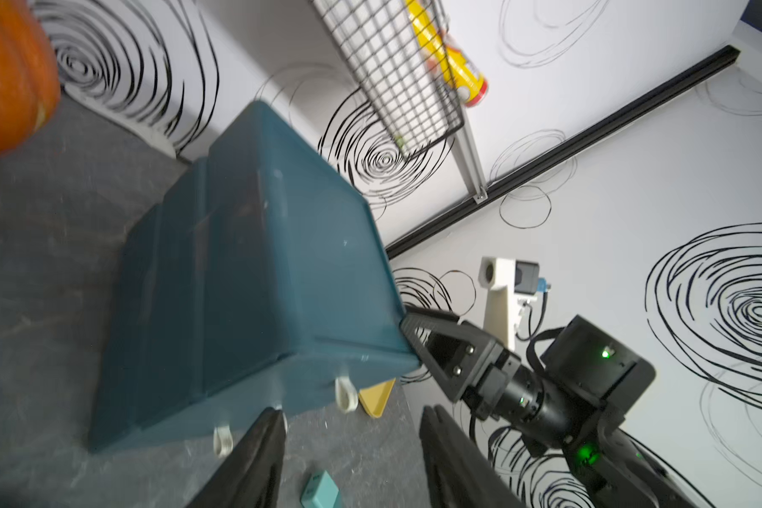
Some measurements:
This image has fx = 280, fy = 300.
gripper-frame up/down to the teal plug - Down: 31.6 cm.
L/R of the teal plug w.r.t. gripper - Left.
